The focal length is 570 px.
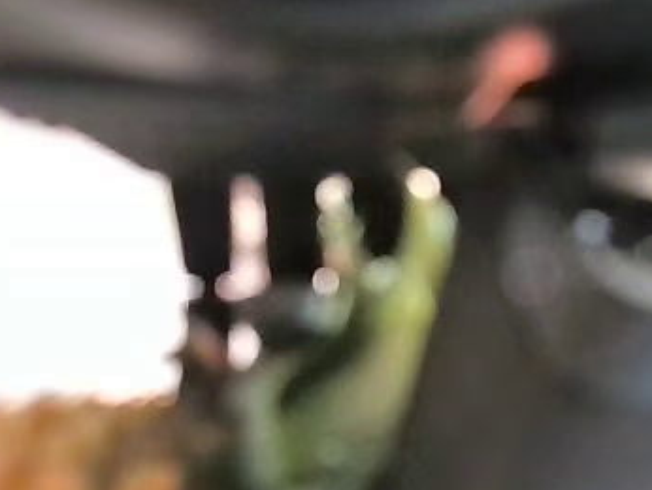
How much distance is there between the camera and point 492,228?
2.07 inches

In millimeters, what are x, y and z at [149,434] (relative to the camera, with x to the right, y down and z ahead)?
(-30, 32, 93)

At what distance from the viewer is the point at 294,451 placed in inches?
3.28

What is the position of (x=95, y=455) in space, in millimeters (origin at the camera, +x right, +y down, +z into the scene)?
(-38, 34, 89)

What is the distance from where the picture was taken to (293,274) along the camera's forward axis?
105mm

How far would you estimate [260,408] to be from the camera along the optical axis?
0.088 meters

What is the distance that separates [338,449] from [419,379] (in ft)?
0.085

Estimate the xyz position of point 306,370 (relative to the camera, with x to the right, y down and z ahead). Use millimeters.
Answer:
(-3, 21, 92)

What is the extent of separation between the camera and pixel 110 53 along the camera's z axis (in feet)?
0.171

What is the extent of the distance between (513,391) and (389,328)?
0.042 m

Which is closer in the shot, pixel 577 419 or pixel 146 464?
pixel 577 419

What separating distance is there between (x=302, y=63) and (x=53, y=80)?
2.4cm

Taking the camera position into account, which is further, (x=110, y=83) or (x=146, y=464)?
(x=146, y=464)

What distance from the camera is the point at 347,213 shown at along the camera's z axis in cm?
10.6

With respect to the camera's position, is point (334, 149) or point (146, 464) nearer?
point (334, 149)

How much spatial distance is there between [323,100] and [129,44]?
17 mm

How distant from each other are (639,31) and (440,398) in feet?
0.118

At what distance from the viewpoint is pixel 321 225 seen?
0.105 meters

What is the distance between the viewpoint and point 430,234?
0.095 meters

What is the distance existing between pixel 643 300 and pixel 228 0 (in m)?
0.038

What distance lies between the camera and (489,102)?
54mm
